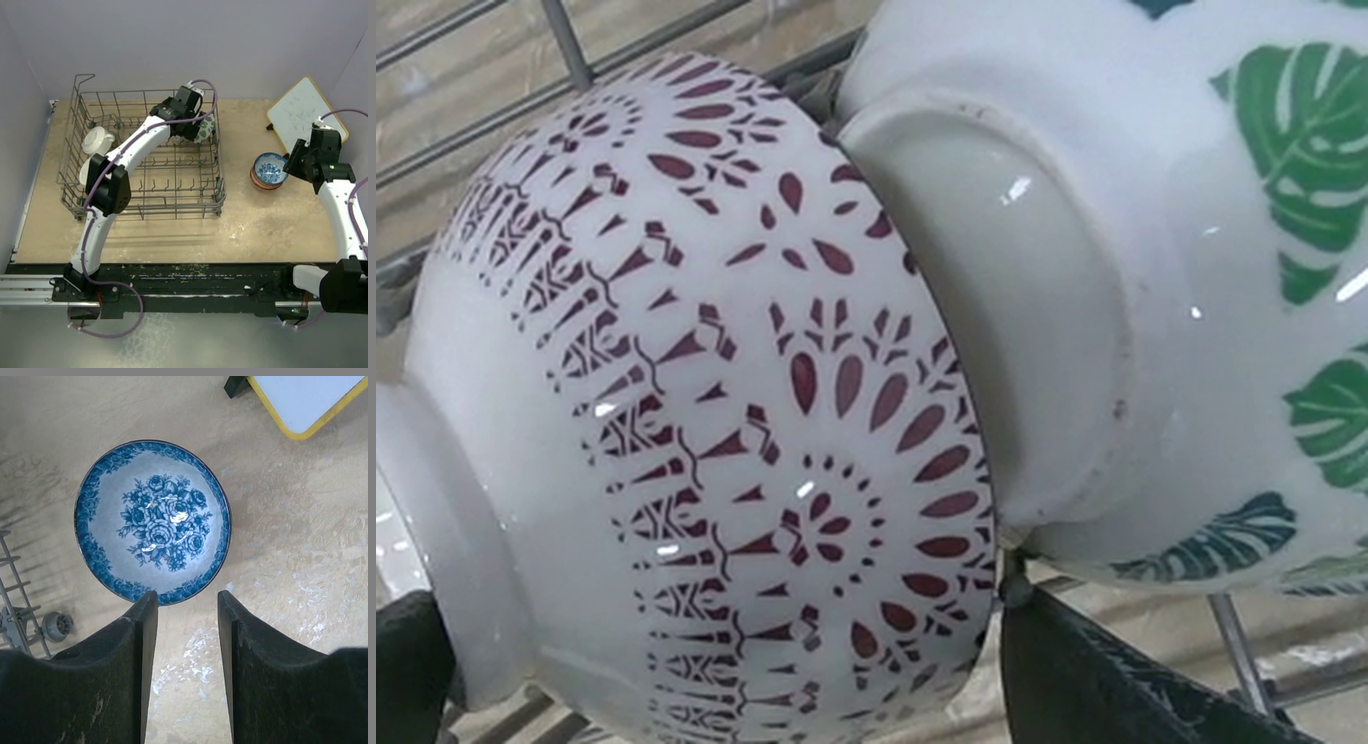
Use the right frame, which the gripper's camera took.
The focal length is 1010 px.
the maroon-patterned white bowl at (692, 436)/the green-leaf white bowl at (1286, 176) closer to jaws: the maroon-patterned white bowl
